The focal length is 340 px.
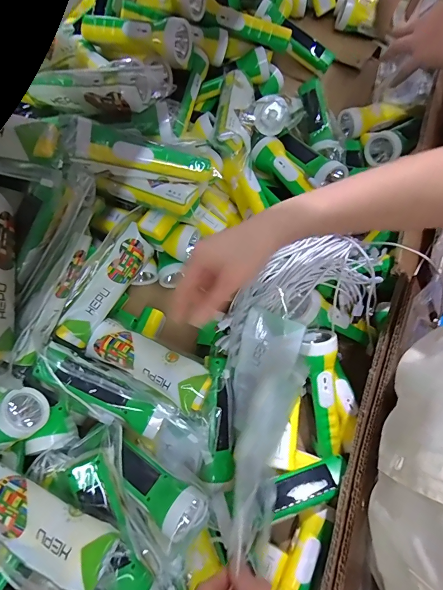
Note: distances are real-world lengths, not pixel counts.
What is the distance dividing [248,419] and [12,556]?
256mm

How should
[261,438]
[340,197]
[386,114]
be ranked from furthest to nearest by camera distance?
[386,114]
[261,438]
[340,197]

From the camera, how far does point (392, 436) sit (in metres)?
0.30

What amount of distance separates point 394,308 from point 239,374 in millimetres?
205

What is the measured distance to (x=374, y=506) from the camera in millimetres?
292

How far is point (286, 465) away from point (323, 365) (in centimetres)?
12.9

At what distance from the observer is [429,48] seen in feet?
1.47

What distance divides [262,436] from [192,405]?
9.4cm

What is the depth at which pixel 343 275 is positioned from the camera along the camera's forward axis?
1.432ft

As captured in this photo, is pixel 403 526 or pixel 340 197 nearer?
pixel 403 526

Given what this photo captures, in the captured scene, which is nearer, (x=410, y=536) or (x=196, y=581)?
(x=410, y=536)

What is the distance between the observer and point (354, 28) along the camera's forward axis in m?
0.69

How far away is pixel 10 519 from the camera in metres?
0.33

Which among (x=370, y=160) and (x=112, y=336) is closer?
(x=112, y=336)

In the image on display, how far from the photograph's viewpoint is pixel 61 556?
0.32 metres

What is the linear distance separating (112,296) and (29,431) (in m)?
0.18

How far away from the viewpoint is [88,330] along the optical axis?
440mm

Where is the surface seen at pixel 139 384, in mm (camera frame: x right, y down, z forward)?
(-104, 114, 435)

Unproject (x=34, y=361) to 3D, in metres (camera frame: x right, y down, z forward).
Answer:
(-0.224, 0.080, 0.413)

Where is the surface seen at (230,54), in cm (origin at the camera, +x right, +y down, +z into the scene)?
(1.7, -44.1, 63.0)

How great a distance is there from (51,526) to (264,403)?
0.24 metres

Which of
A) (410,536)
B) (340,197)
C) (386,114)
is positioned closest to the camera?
(410,536)

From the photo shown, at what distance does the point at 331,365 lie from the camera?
417 millimetres
